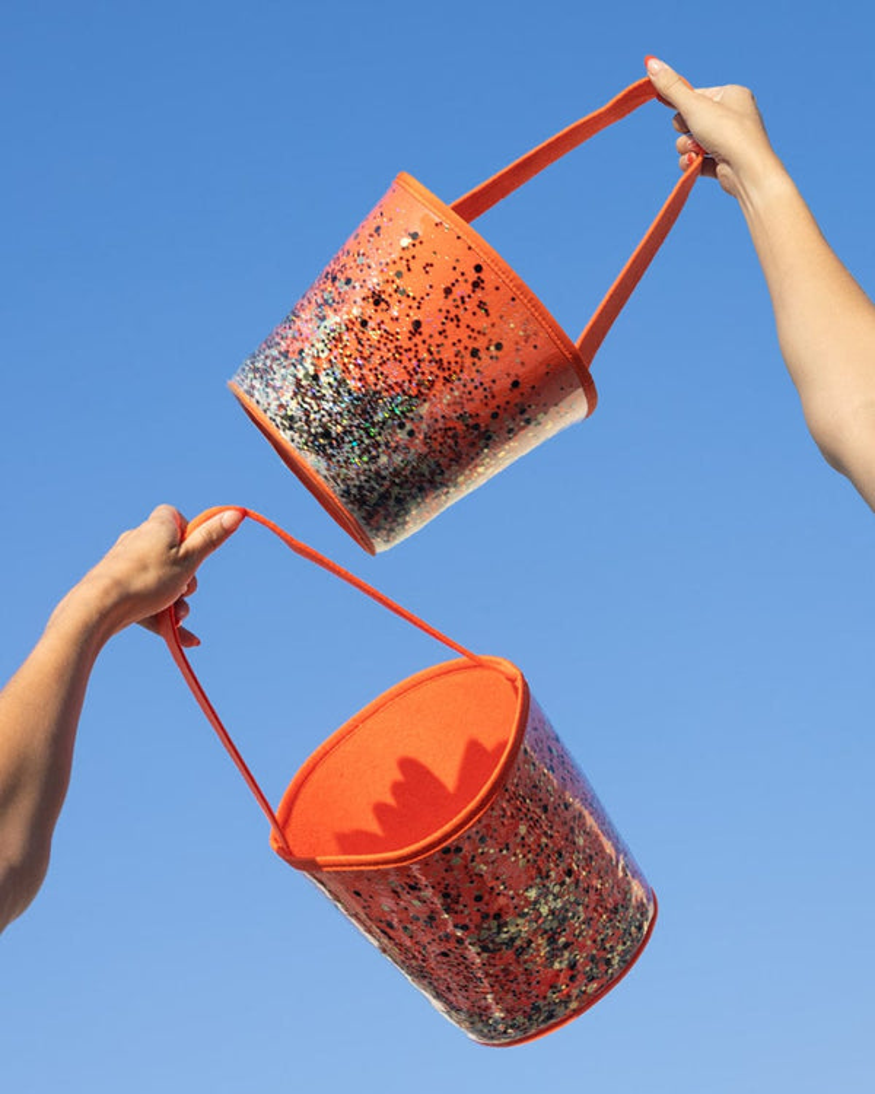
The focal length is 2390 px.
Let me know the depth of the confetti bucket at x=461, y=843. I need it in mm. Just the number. 1517
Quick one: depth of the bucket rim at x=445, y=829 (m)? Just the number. 1.507
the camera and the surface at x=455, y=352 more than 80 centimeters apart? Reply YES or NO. YES
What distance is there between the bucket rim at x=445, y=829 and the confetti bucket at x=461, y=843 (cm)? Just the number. 1.8
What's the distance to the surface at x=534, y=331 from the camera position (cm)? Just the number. 153.2
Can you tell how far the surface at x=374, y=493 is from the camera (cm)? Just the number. 159.2
